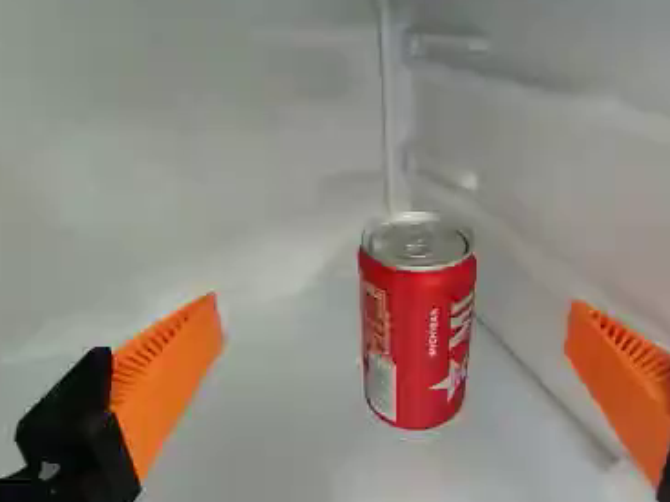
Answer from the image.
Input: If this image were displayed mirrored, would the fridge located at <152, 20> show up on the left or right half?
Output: right
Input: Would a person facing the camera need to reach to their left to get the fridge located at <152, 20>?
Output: no
